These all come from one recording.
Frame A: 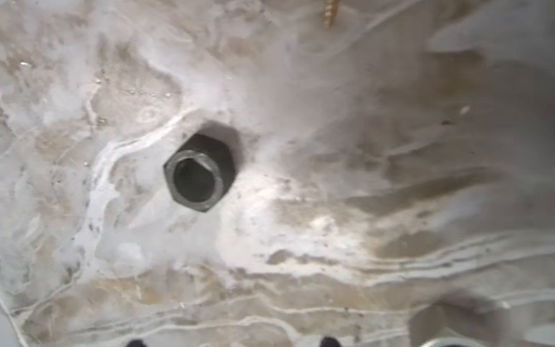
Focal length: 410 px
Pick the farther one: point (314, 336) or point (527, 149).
point (314, 336)
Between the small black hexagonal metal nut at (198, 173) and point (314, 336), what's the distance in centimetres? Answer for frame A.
7.4
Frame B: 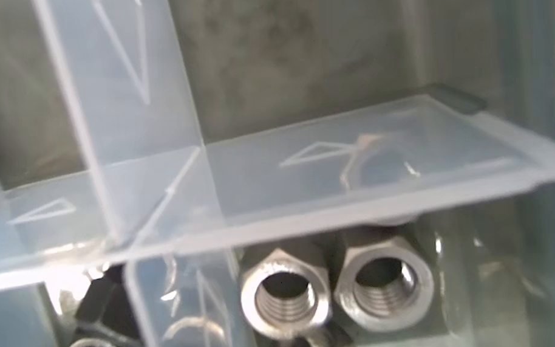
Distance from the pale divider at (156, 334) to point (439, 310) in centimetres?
9.2
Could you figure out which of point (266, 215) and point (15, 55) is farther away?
point (15, 55)
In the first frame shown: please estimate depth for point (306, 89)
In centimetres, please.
12.6
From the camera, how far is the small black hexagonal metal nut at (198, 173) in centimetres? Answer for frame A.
13.3
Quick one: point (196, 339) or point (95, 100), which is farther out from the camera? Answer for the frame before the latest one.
point (196, 339)
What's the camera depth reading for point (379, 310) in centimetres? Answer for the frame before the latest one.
15.2
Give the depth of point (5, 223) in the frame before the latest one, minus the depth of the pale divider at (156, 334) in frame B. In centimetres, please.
10.2
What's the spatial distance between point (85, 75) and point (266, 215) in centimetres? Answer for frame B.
3.3
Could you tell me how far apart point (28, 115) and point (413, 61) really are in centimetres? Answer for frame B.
10.7
